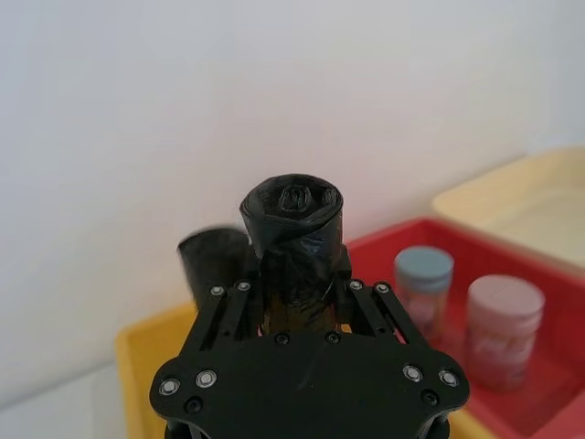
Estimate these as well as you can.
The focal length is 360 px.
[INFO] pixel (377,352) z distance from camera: 11.3 centimetres
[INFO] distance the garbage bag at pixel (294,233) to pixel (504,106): 45.6 centimetres
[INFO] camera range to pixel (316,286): 15.5 centimetres
